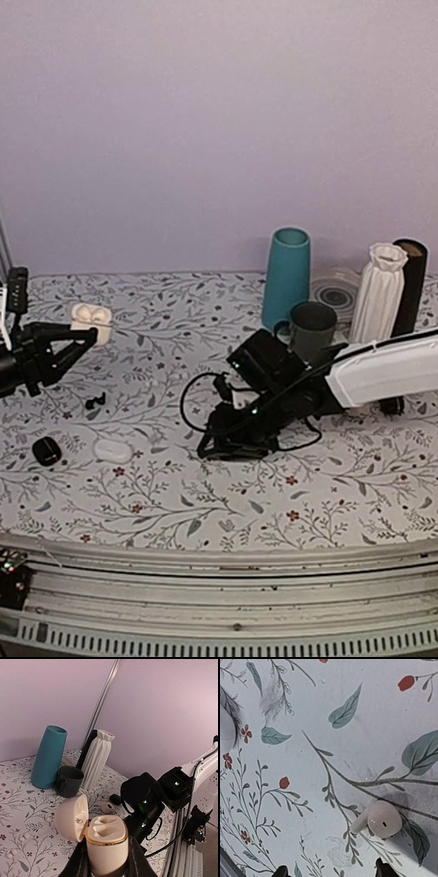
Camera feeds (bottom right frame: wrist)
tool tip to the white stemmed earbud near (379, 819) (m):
0.033
